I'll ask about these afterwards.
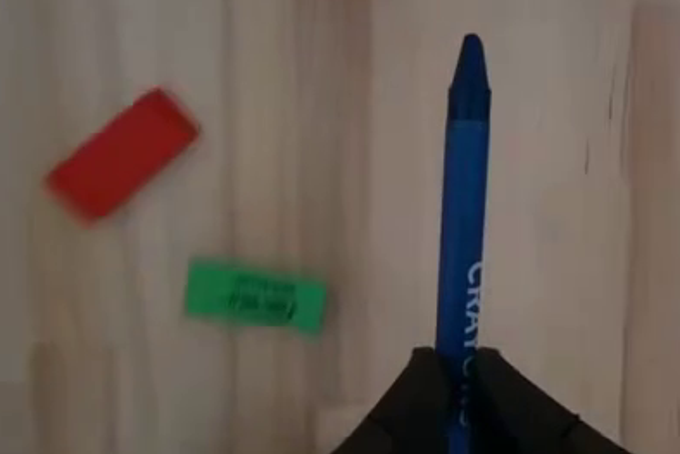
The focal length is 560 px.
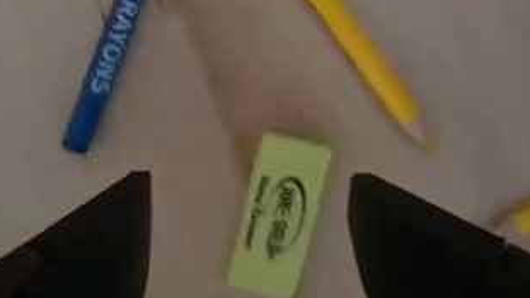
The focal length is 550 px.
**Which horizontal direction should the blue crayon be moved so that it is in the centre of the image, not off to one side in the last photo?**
right

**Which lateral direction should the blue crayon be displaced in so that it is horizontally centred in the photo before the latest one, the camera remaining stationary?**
left

